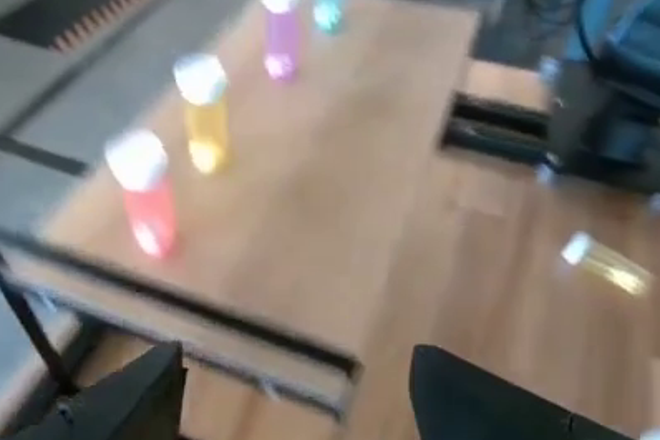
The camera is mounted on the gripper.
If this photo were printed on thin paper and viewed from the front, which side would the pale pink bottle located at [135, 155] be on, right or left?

left

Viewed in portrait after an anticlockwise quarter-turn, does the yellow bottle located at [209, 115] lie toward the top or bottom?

bottom

